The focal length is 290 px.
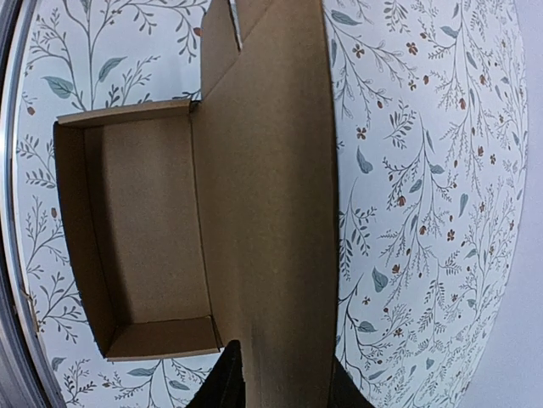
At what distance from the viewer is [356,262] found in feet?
0.930

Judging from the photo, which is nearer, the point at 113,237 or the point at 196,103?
the point at 196,103

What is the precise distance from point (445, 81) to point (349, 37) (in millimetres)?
145

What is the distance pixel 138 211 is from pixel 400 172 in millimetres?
254

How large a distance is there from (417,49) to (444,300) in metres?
0.331

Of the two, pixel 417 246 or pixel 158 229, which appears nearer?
pixel 158 229

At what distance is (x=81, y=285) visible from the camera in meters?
0.164

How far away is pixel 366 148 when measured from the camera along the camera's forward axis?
267 millimetres

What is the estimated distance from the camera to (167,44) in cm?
20.0

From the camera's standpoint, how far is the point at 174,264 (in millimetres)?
225

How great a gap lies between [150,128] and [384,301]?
299 millimetres

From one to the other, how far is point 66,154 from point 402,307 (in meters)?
0.375

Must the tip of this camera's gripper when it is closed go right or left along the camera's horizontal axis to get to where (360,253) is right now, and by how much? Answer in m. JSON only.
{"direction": "right", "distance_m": 0.088}

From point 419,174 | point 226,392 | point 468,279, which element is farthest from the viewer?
point 468,279

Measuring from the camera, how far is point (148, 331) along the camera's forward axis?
0.688 ft

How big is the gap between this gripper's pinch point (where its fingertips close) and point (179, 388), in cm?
23.0

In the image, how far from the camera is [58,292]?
0.200 m

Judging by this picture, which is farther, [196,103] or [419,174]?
[419,174]

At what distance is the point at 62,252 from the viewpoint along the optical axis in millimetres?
197

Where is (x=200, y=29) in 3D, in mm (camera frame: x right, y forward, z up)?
(-60, 205, 143)

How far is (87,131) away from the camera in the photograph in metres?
0.190

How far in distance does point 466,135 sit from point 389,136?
14.0 centimetres

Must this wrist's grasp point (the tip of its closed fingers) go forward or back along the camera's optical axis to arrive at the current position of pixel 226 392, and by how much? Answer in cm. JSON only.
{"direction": "back", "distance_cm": 3.1}

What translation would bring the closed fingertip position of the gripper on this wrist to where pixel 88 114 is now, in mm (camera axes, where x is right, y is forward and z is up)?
(-114, 54, 107)

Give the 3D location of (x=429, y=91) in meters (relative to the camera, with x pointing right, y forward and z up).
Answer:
(0.181, 0.284, 0.128)

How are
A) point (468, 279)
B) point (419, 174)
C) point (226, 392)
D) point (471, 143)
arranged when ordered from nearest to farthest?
point (226, 392), point (419, 174), point (471, 143), point (468, 279)

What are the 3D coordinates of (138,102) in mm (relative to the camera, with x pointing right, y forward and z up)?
(-105, 201, 78)
